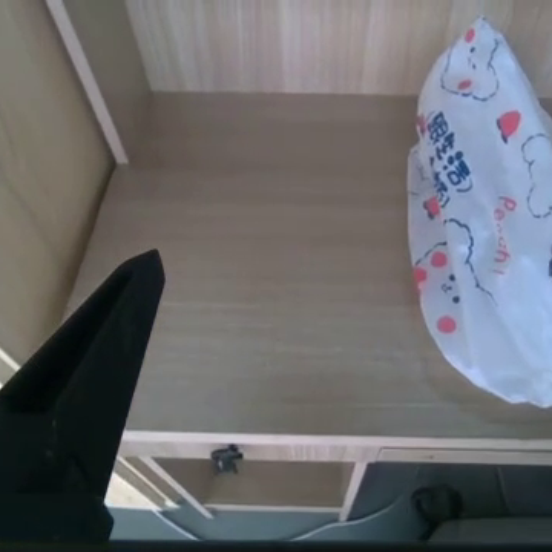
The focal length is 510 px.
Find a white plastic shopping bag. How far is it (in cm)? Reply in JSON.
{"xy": [496, 216], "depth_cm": 43.0}
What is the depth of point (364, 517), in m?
1.036
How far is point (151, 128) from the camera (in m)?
0.639
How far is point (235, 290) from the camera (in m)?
0.508
